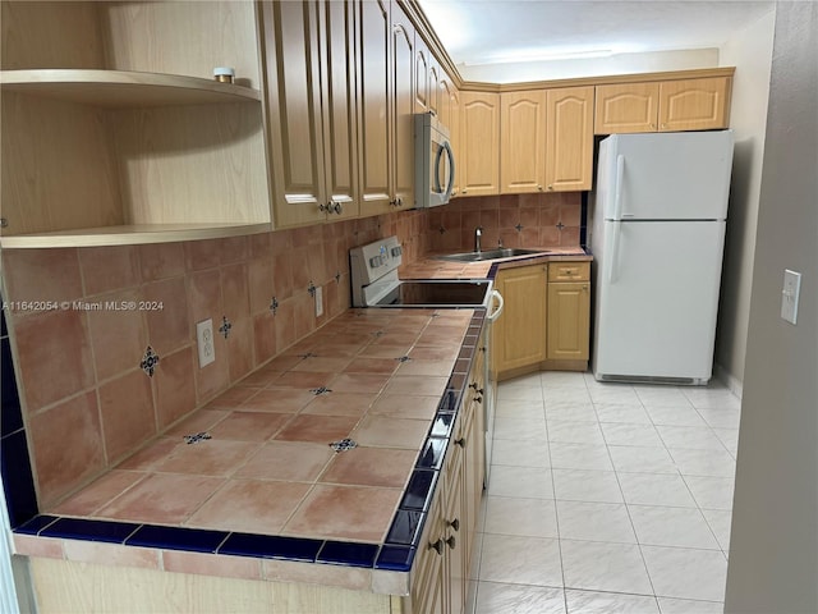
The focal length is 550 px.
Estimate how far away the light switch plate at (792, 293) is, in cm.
126.6
